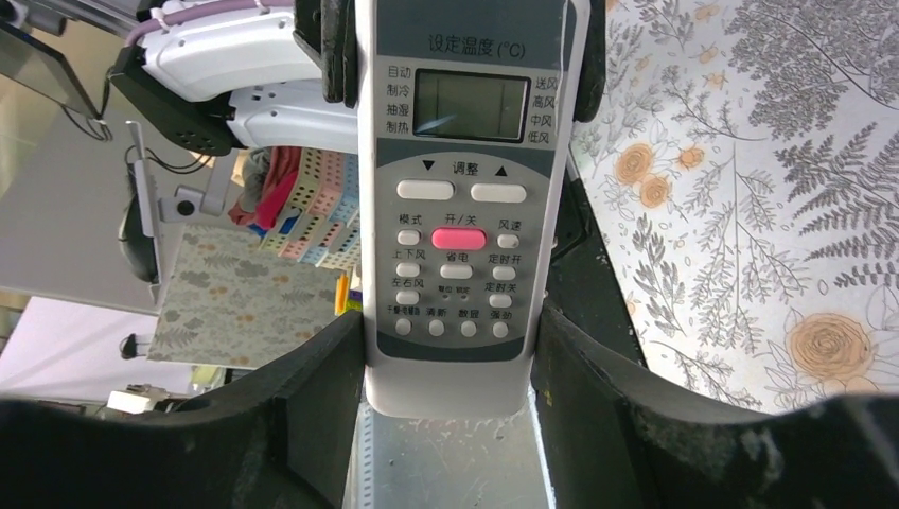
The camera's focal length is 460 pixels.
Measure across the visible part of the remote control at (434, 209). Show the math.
True span: about 5.1 cm
Edges: (360, 209), (557, 209)
Span in the image = 557 - 360 = 197 px
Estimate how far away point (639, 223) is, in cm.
40.1
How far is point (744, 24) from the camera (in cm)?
36.7
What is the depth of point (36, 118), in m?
2.082
